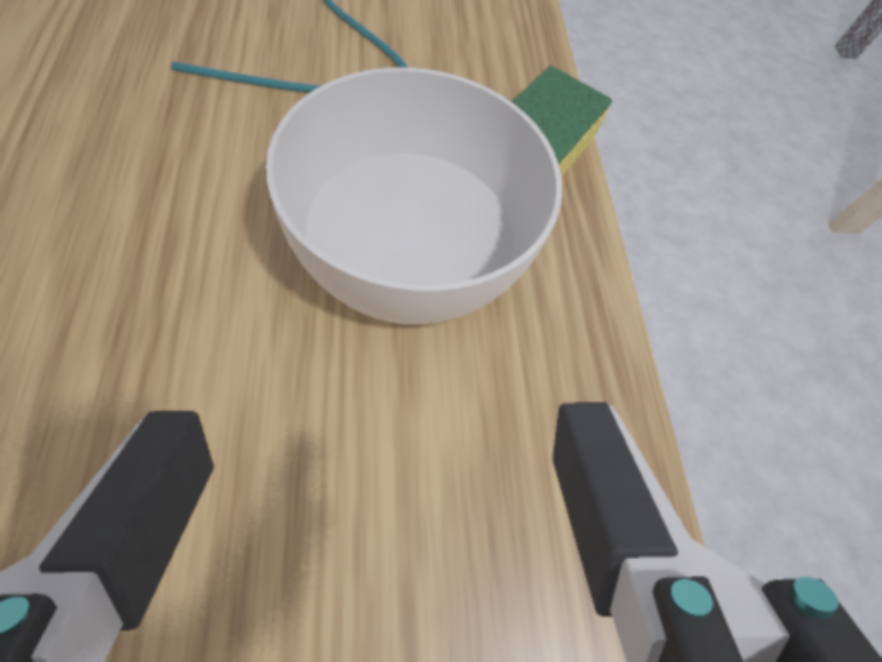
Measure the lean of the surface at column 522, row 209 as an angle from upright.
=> 18 deg
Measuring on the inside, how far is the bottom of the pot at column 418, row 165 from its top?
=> 5.7 cm
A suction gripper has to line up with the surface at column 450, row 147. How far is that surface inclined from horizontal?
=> 69 deg
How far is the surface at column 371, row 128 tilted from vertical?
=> 16 deg
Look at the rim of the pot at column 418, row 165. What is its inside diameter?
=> 15.9 cm
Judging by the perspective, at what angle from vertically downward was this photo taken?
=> 28 deg
